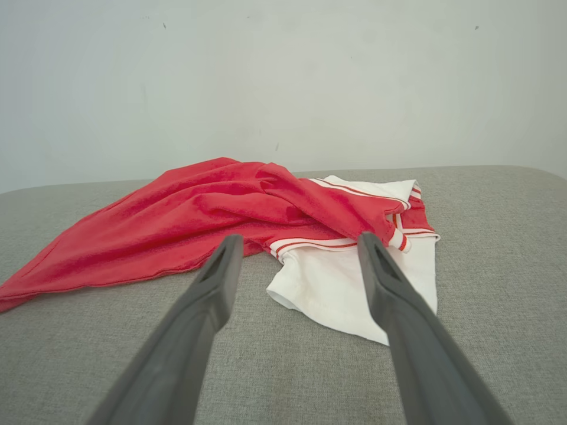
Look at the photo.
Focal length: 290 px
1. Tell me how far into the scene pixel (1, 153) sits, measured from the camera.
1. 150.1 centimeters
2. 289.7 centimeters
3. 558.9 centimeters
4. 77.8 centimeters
4. 77.8 centimeters
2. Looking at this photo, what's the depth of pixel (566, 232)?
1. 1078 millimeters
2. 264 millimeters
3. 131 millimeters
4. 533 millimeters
2. 264 millimeters
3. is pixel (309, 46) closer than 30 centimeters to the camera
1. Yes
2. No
2. No
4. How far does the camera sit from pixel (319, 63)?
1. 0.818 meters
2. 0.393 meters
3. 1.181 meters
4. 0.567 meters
4. 0.567 meters
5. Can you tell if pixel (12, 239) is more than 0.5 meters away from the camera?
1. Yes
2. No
2. No
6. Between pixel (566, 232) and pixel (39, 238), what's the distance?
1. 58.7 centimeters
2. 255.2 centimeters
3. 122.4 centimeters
1. 58.7 centimeters
